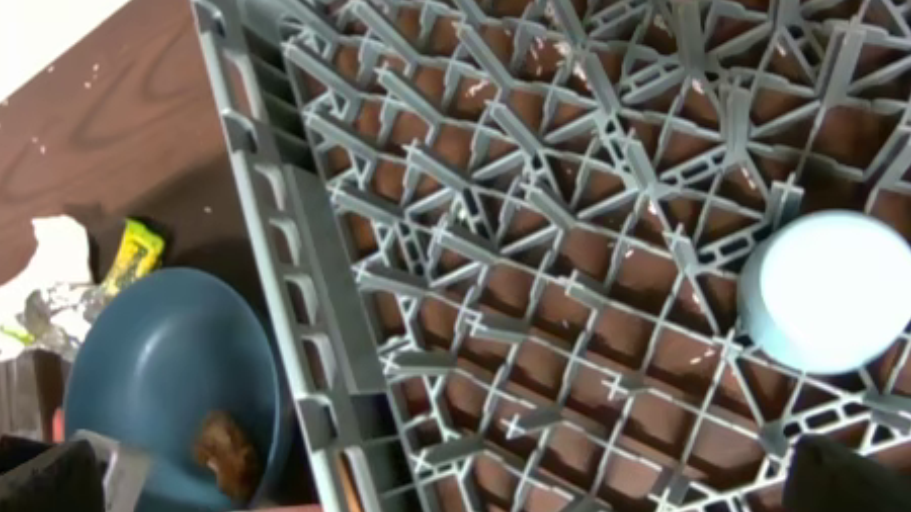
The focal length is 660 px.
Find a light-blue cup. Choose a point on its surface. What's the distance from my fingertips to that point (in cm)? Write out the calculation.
Where the fingertips would meet: pixel (449, 494), depth ≈ 9.5 cm
Light-blue cup: pixel (833, 288), depth ≈ 25.9 cm
Forward = object depth − fingertip depth = 25.9 − 9.5 = 16.4 cm
Right of the fingertips ≈ 15.2 cm
Down from the fingertips ≈ -2.1 cm
Straight-line distance = √(forward² + right² + down²) = √(16.4² + 15.2² + (-2.1)²) = 22.5 cm
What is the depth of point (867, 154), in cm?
35.0
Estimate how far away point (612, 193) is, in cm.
40.0
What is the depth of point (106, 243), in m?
0.58
